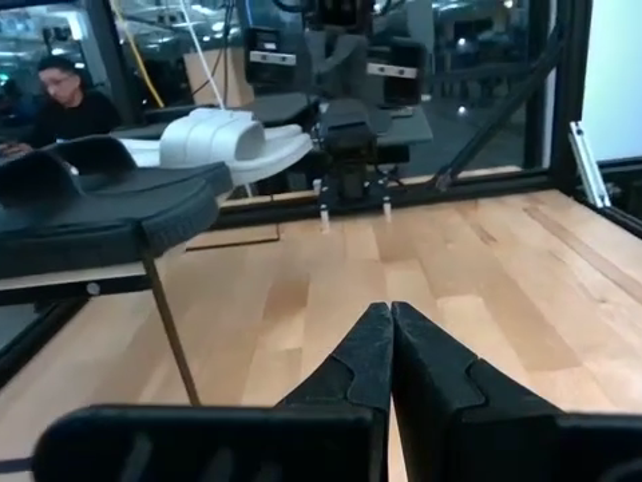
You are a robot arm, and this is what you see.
I'm wondering how far the spot at pixel <371, 107> is from the spot at pixel <63, 287>.
[A] 67.2 cm
[B] 96.9 cm
[C] 46.6 cm
[D] 32.4 cm

D

how far away is the spot at pixel <245, 316> from the camera in this shot
[A] 22.6 cm
[B] 104.6 cm
[C] 48.6 cm

C

Between the grey slide at <220, 134> and the black slide at <66, 201>, which is nearer the lens?
[A] the black slide
[B] the grey slide

A

I want to know how far the spot at pixel <280, 245> is from the camera.
[A] 37.7 cm
[B] 66.2 cm

B

